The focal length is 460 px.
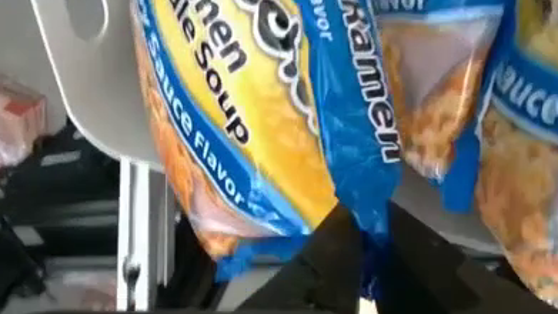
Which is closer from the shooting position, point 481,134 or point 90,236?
point 481,134

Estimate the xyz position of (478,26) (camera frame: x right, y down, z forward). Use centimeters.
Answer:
(5.1, -3.4, 11.4)

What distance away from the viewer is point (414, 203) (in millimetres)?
149

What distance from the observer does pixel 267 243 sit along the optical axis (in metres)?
0.13

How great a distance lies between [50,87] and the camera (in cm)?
158.0

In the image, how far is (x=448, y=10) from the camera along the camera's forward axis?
11.4 cm

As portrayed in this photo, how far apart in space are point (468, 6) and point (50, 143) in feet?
1.26

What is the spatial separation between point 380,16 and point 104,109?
11.7 cm

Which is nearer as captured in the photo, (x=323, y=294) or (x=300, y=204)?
(x=323, y=294)

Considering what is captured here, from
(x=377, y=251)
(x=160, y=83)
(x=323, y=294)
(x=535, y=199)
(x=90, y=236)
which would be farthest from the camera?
(x=90, y=236)

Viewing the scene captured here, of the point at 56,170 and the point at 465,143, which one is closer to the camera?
the point at 465,143

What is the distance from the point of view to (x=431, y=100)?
128mm

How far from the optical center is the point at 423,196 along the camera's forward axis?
0.14 metres

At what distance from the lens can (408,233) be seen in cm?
8.2

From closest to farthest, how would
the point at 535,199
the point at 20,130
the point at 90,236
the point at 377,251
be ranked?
the point at 377,251 < the point at 535,199 < the point at 90,236 < the point at 20,130

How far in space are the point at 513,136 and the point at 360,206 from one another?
2.16 inches

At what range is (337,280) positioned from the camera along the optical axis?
6.6 cm

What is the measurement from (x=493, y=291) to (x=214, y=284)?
0.612 ft

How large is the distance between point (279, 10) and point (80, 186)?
0.939 feet

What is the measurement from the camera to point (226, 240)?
0.14 meters

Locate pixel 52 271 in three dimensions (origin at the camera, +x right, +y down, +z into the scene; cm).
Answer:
(-19.4, 9.9, 41.6)

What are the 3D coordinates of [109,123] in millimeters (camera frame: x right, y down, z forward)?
(-67, -13, 189)

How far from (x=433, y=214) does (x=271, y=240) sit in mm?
55
